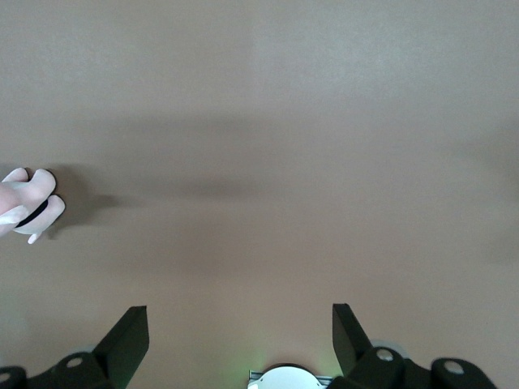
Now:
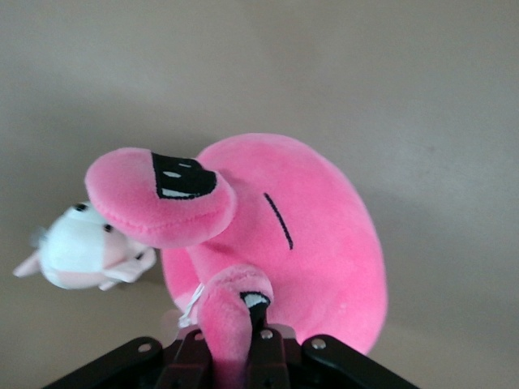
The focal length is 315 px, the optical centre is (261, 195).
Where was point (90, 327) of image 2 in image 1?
[44, 277]
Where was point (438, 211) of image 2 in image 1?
[276, 78]
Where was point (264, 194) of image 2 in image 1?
out of view
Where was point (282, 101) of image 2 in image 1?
[102, 20]
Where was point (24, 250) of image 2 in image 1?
out of view
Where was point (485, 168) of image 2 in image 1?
[302, 22]
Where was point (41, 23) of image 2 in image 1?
out of view
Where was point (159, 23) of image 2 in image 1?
out of view
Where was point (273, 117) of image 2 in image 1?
[101, 39]
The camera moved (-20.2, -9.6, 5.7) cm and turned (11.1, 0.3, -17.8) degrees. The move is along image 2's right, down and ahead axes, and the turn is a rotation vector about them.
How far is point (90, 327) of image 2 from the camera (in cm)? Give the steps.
In image 1: (44, 277)
Lens distortion: small
Corrected for the turn = (44, 277) rotated by (-11.1, -0.3, 17.8) degrees = (5, 269)
Parallax in x = 5 - 90 = -85 px
Pixels from centre = 5 - 261 = -256 px
Depth = (focal length × move right - pixels from centre × move ahead) / parallax = (315 × (-20.2) - (-256) × 5.7) / (-85) = (-6363 - (-1459.2)) / (-85) = -4903.8 / (-85) = 57.7 cm
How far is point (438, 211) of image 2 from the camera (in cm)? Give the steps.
In image 1: (276, 78)
Lens distortion: small
Corrected for the turn = (276, 78) rotated by (-11.1, -0.3, 17.8) degrees = (298, 152)
Parallax in x = 298 - 438 = -140 px
Pixels from centre = 298 - 261 = 37 px
Depth = (focal length × move right - pixels from centre × move ahead) / parallax = (315 × (-20.2) - 37 × 5.7) / (-140) = (-6363 - 210.9) / (-140) = -6573.9 / (-140) = 47.0 cm
